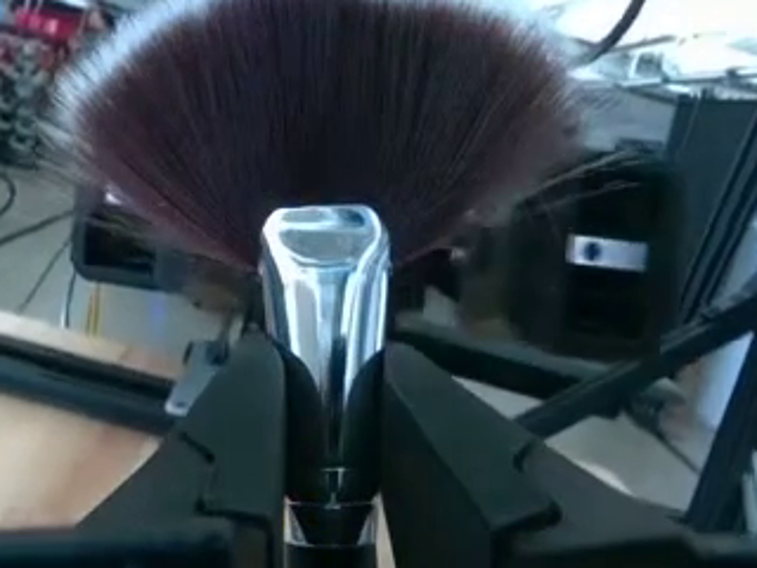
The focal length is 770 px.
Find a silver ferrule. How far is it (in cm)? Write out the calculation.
Location: (322, 240)
Edges: (325, 207), (325, 500)
Size in the image = 500 - 207 = 293 px
Real size: about 3.9 cm
Distance from the camera = focal length * real size / size in the image = 770 * 3.9 / 293 = 10.2 cm
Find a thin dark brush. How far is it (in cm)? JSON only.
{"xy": [322, 79], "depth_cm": 11.5}
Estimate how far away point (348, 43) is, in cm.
11.4
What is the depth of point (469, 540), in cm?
6.7
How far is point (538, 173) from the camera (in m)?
0.118
